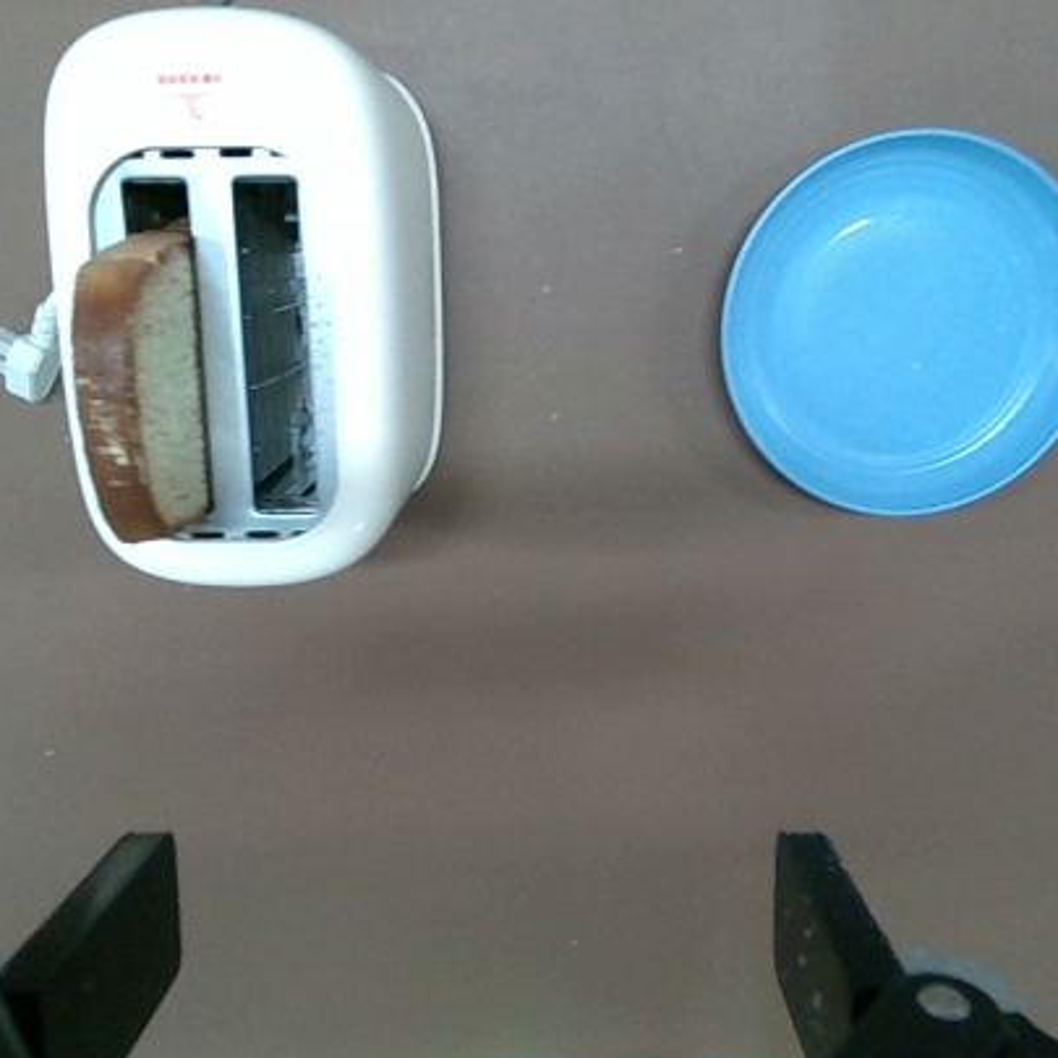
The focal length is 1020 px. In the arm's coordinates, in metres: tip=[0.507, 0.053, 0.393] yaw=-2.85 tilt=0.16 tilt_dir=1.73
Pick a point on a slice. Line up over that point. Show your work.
Slice: at (137, 301)
Spot straight below the gripper: (539, 404)
Gap right in the picture ≈ -0.123 m
Gap up in the picture ≈ 0.078 m
Picture right, in the arm's axes = (cos(yaw), sin(yaw)) = (cos(-2.85), sin(-2.85)) = (-0.958, -0.287)
Picture up, in the arm's axes = (-sin(yaw), cos(yaw)) = (0.287, -0.958)
Move = gap right × picture right + gap up × picture up = -0.123 × (-0.958, -0.287) + 0.078 × (0.287, -0.958) = (0.140, -0.039) m
Target = tip + move = (0.507, 0.053) + (0.140, -0.039) = (0.647, 0.014) m
Length of the move = √(0.140² + (-0.039)²) = 0.145 m
Lined up before the move (within 0.02 m)? 0.145 ≥ 0.02, so no
